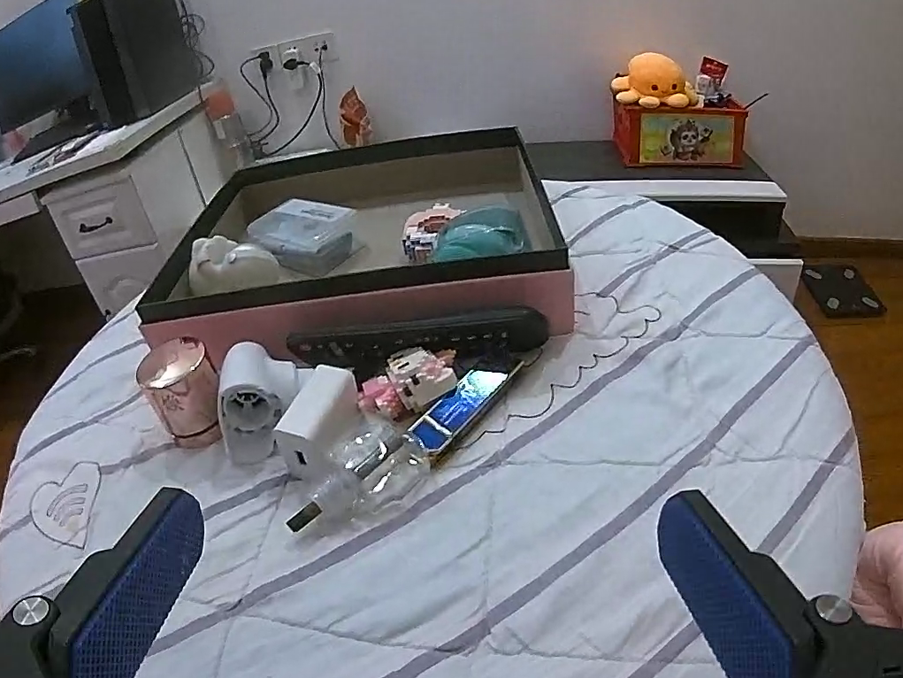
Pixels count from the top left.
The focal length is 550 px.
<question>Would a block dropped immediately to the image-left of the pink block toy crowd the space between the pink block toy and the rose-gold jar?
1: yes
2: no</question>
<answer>1</answer>
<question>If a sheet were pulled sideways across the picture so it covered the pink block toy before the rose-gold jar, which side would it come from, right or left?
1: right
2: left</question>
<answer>1</answer>
